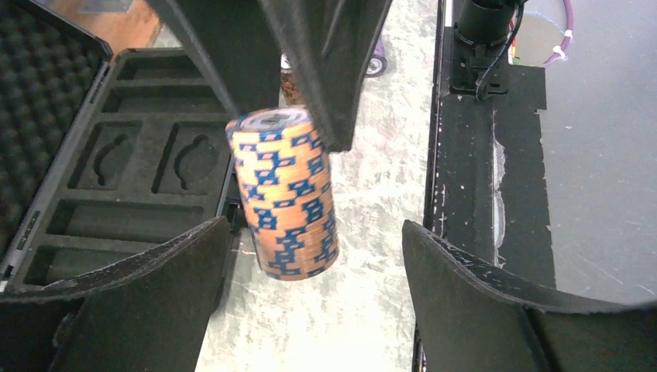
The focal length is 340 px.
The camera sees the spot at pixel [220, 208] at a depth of 333 mm.
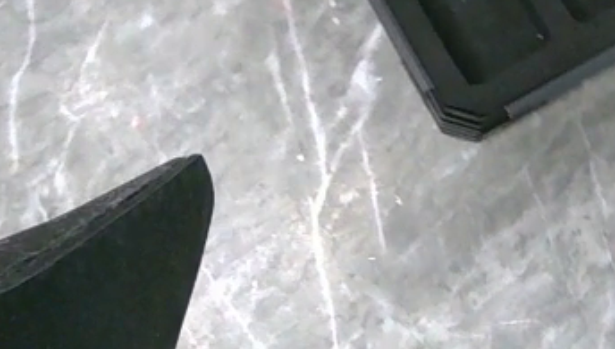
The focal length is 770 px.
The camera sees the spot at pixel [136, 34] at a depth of 389 mm.
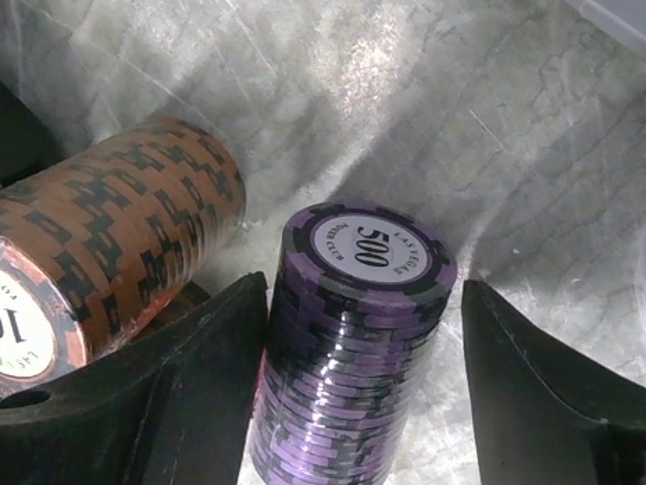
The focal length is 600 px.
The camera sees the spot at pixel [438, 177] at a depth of 144 mm.
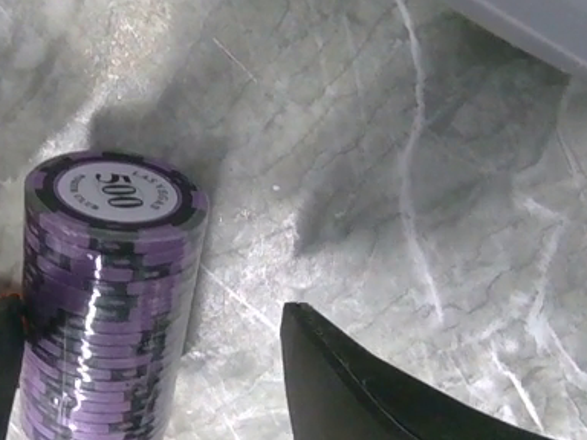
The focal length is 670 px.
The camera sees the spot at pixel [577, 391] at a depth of 180 mm.
